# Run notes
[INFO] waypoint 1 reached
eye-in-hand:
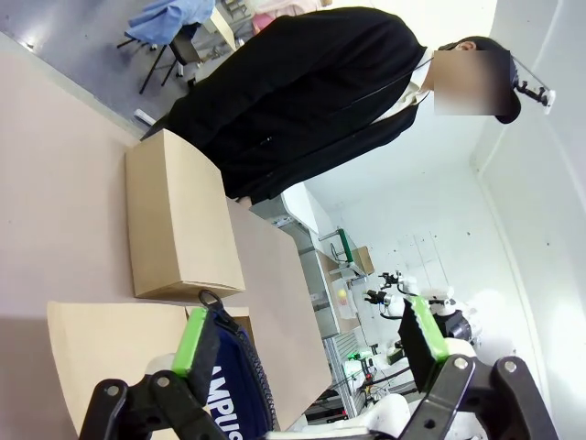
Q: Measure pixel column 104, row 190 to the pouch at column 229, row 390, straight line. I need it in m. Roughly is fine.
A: 0.3 meters.
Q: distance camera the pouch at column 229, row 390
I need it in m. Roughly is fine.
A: 0.4 meters.
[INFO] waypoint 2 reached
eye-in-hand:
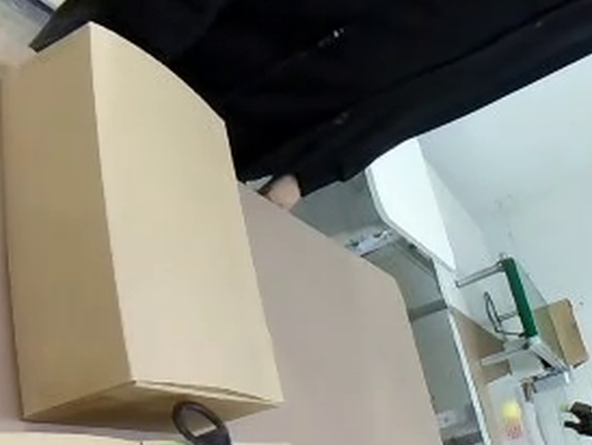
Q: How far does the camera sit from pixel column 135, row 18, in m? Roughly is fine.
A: 0.7 meters.
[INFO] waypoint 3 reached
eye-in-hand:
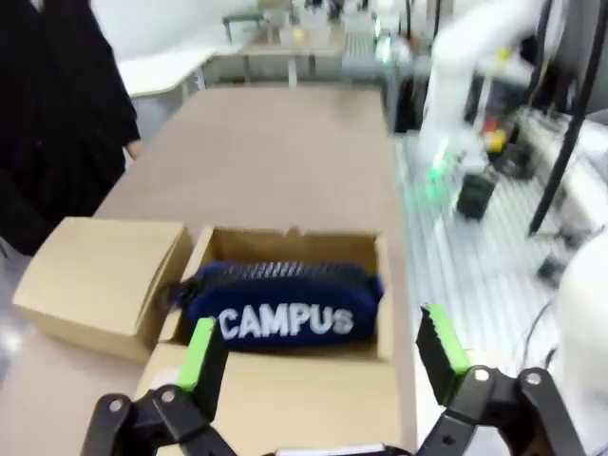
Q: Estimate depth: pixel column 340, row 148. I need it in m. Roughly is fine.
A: 0.7 meters.
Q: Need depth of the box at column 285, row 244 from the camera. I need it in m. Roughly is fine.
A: 0.5 meters.
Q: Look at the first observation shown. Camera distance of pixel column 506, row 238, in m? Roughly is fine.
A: 3.2 meters.
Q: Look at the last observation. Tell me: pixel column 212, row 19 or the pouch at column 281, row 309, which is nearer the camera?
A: The pouch at column 281, row 309.
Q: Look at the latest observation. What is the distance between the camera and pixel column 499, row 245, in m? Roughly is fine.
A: 0.7 meters.
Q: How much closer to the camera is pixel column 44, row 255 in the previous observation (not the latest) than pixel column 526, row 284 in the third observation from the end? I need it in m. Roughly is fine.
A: 2.4 meters.
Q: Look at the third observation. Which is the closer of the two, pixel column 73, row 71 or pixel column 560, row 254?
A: Pixel column 73, row 71.
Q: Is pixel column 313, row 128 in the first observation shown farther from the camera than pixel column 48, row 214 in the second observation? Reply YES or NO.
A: YES.
